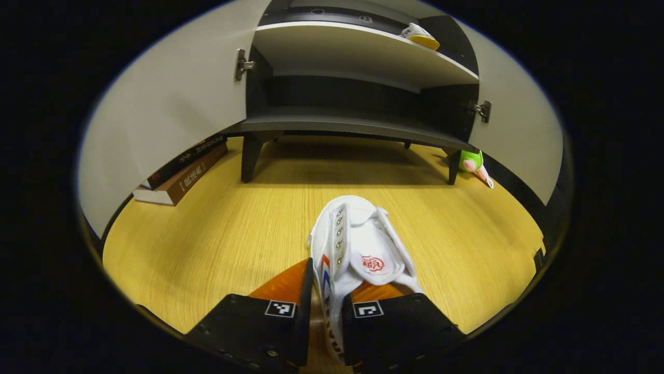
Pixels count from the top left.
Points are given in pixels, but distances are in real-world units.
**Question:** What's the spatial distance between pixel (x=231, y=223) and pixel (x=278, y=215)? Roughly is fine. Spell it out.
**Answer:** seven centimetres

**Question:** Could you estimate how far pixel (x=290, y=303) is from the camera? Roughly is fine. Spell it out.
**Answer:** seven centimetres

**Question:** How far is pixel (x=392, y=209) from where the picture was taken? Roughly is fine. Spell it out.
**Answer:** twenty-six centimetres

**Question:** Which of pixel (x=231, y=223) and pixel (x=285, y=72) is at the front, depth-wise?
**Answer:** pixel (x=231, y=223)

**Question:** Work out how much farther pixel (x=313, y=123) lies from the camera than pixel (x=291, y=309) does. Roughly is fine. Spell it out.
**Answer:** fifteen centimetres

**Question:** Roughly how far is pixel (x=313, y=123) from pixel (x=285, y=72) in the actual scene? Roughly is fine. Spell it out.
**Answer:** thirty-one centimetres

